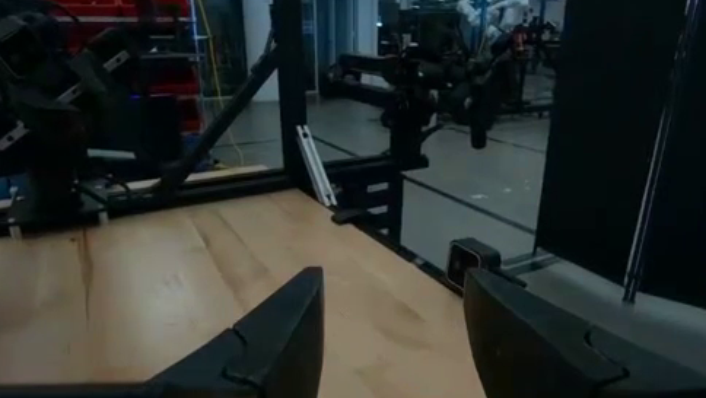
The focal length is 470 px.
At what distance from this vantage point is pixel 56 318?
44.5 centimetres

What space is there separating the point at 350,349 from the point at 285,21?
543 millimetres

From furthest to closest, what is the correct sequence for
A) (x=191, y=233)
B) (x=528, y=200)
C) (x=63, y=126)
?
(x=528, y=200), (x=191, y=233), (x=63, y=126)

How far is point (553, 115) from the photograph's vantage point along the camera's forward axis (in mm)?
2210

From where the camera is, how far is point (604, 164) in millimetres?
2047

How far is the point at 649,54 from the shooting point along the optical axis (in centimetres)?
183.6

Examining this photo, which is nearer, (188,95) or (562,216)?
(562,216)

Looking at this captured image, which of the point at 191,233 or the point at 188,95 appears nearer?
the point at 191,233

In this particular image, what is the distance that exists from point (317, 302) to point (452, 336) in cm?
35.8

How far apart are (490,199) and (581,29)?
1504 mm

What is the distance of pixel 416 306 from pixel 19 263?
1.552ft

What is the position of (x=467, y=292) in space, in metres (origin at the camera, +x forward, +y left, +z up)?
(0.105, -0.026, -0.021)

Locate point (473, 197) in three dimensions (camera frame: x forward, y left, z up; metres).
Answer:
(3.389, -0.863, 0.009)

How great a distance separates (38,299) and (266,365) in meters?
0.53

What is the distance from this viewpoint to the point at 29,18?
0.53 meters

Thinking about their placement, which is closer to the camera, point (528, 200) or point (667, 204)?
point (667, 204)

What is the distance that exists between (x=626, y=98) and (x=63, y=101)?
2.03 meters

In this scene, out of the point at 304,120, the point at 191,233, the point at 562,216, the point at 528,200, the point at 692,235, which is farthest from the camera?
the point at 528,200

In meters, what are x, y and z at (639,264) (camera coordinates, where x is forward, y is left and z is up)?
(1.991, -1.223, -0.280)

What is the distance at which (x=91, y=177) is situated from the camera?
790mm

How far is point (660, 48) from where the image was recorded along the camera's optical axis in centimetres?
180.6

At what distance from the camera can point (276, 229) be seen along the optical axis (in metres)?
0.66

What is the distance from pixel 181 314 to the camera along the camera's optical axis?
0.45m
